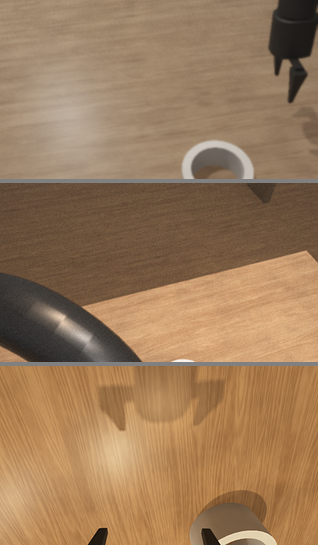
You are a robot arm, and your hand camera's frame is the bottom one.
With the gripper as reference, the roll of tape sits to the right.
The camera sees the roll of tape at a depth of 22.5 centimeters.
